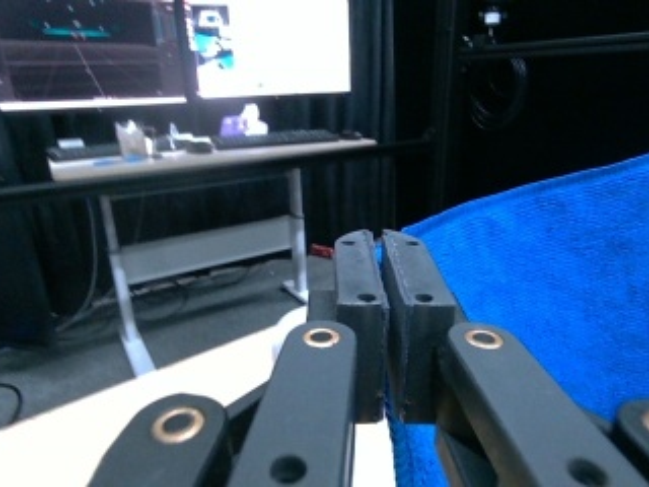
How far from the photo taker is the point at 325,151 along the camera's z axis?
1.340 m

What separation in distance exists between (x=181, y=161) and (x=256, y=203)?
104.7 cm

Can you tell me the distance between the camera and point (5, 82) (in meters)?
1.270

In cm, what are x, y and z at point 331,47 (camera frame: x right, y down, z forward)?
(2.9, -78.5, 176.1)

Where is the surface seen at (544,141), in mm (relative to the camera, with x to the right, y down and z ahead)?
(686, -319, 1353)

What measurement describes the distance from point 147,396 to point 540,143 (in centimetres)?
133.4

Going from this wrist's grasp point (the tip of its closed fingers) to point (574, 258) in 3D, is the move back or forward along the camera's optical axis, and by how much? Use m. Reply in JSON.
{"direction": "forward", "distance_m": 0.074}

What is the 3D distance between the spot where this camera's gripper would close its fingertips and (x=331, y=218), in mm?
2448

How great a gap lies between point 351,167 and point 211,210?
33.60 inches

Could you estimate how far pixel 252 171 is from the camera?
1199 millimetres

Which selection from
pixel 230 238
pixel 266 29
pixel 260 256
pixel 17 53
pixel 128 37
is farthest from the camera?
pixel 260 256

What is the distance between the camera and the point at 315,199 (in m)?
2.460

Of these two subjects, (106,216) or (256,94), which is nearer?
(106,216)

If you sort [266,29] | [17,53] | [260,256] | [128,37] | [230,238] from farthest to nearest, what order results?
[260,256]
[230,238]
[266,29]
[128,37]
[17,53]

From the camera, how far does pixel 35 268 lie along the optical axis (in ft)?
4.513

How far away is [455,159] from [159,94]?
42.18 inches

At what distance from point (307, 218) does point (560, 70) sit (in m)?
1.479

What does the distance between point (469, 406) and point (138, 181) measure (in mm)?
1103

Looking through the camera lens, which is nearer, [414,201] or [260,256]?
[414,201]

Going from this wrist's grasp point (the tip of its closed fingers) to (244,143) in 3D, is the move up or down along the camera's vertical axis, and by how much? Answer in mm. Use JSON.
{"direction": "up", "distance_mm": 340}

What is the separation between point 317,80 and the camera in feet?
5.829

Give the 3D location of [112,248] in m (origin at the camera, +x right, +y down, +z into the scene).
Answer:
(-0.743, 0.018, 1.556)

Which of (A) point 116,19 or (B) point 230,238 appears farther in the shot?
(B) point 230,238

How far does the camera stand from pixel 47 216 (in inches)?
69.10

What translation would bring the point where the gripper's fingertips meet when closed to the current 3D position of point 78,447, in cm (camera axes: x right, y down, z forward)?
(-24.6, 18.6, 30.6)

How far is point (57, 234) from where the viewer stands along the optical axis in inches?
70.55

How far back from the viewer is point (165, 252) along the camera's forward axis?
1.717 metres
